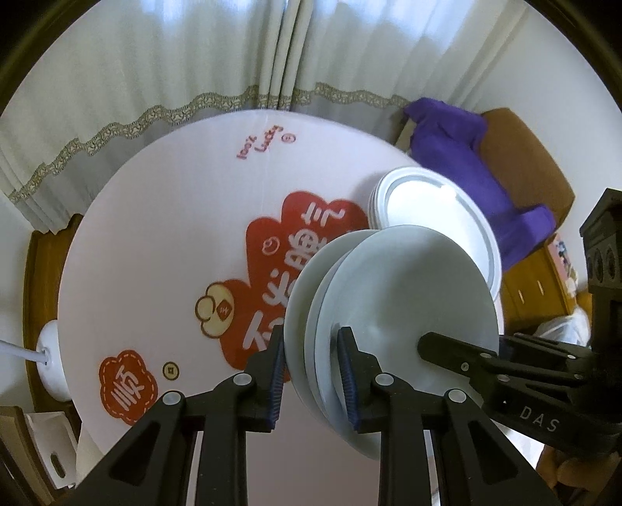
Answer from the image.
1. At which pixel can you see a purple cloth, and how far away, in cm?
[459, 156], 95.2 centimeters
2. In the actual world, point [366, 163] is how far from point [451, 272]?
Best guess: 25.1 centimeters.
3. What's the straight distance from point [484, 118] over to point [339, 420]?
168.5 centimeters or so.
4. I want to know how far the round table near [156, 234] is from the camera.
I'd say 23.5 centimeters.
